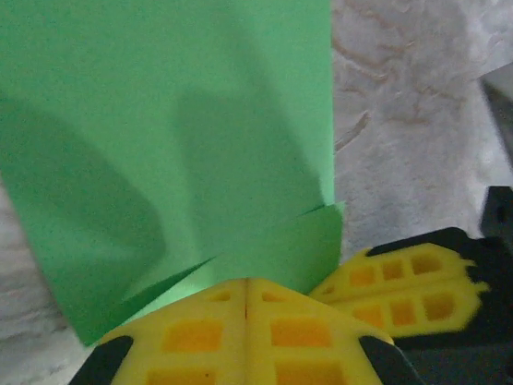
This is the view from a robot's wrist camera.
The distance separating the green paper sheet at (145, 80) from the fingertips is six centimetres.
